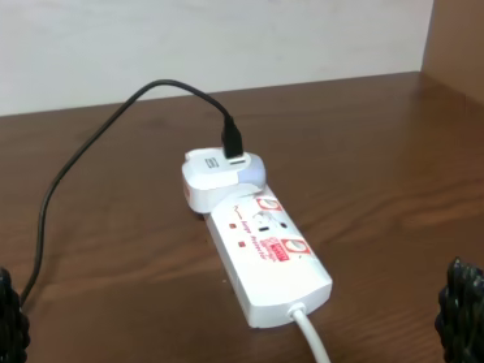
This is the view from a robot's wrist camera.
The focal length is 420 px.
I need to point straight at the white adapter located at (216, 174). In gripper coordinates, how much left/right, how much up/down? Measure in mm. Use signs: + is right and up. (-6, -81)
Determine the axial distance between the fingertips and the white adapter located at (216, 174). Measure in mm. 237
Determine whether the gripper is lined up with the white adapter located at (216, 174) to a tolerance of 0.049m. No.
